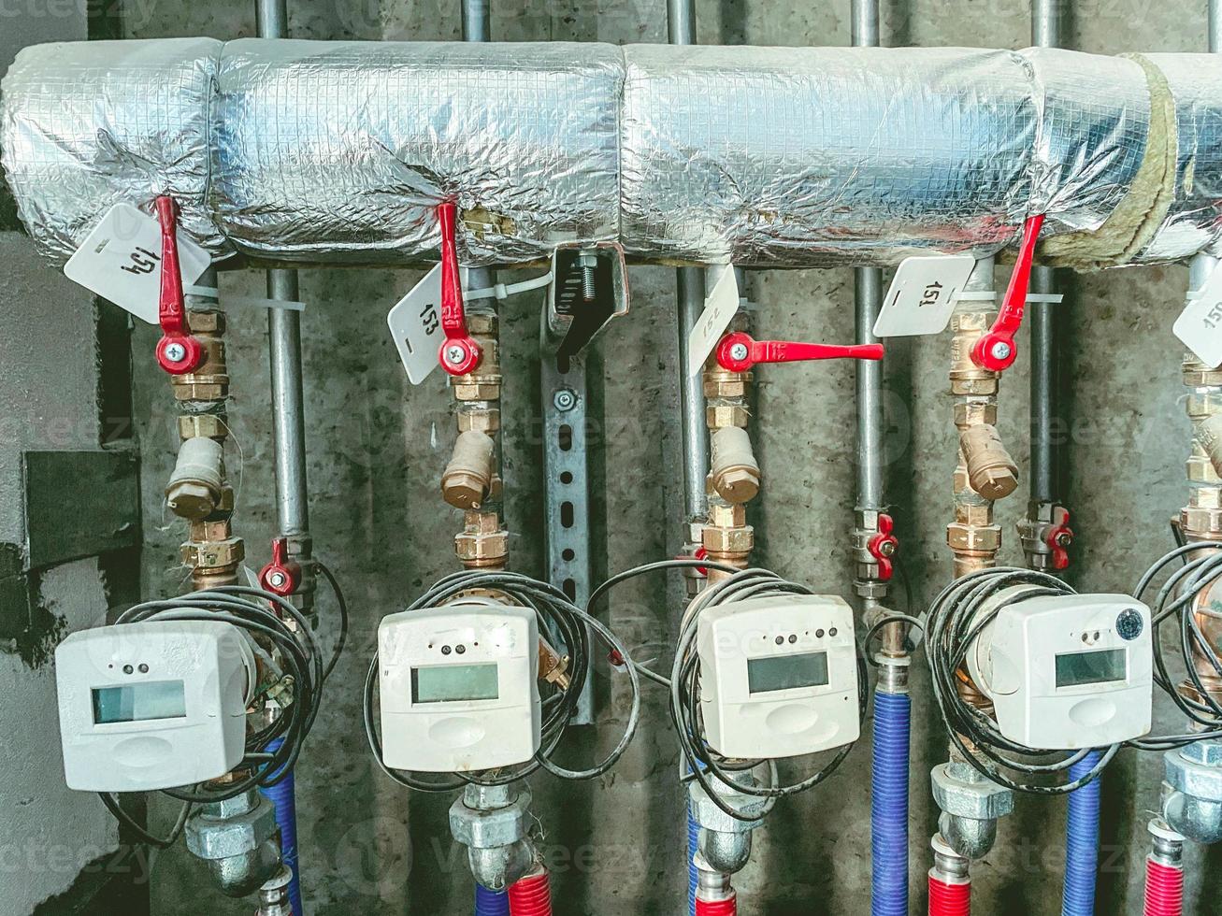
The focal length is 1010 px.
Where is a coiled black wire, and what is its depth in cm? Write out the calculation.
Pixel: (294, 664)
Opposite edges: (167, 847), (319, 564)
Size in pixels = sqrt((319 - 167)^2 + (847 - 564)^2) = 321 px
True size: about 19.8 cm
Depth = focal length * true size / size in pixels = 1010 * 19.8 / 321 = 62.3 cm
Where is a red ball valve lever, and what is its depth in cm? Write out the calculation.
Pixel: (174, 302)
Opposite edges: (165, 197), (179, 374)
Size in pixels = sqrt((179 - 165)^2 + (374 - 197)^2) = 178 px
True size: about 10.6 cm
Depth = focal length * true size / size in pixels = 1010 * 10.6 / 178 = 60.1 cm
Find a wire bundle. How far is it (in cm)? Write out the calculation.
Pixel: (553, 704)
Opposite edges: (381, 767), (604, 625)
Size in pixels = sqrt((604 - 381)^2 + (767 - 625)^2) = 264 px
True size: about 16.9 cm
Depth = focal length * true size / size in pixels = 1010 * 16.9 / 264 = 64.7 cm
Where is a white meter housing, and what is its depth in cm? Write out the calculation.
Pixel: (153, 704)
Opposite edges: (60, 731), (255, 672)
Size in pixels = sqrt((255 - 60)^2 + (731 - 672)^2) = 204 px
True size: about 11.3 cm
Depth = focal length * true size / size in pixels = 1010 * 11.3 / 204 = 55.9 cm
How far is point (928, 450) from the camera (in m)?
0.843
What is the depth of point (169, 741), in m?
0.559
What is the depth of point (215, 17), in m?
0.782
